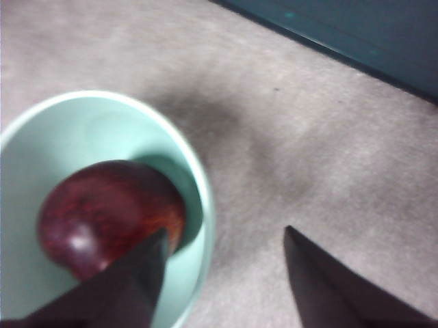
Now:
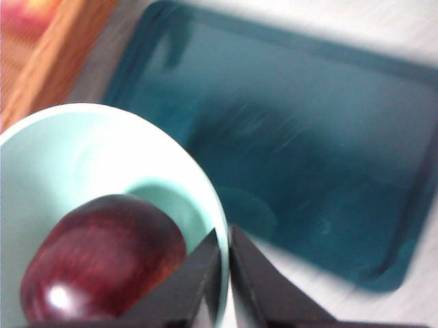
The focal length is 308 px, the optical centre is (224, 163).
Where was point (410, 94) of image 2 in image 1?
out of view
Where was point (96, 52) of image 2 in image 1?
out of view
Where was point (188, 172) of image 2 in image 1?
moved
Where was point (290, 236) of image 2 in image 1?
[397, 60]
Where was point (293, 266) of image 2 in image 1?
[393, 103]
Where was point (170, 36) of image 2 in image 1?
out of view
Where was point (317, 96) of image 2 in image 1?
out of view
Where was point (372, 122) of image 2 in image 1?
out of view
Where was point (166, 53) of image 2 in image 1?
out of view
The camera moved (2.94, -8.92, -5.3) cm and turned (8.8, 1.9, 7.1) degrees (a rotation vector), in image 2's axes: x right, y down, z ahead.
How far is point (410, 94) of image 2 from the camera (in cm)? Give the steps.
In image 1: out of view, so can't triangulate
Estimated depth ≈ 21.7 cm
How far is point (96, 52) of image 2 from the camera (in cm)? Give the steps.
In image 1: out of view, so can't triangulate
Estimated depth ≈ 28.8 cm
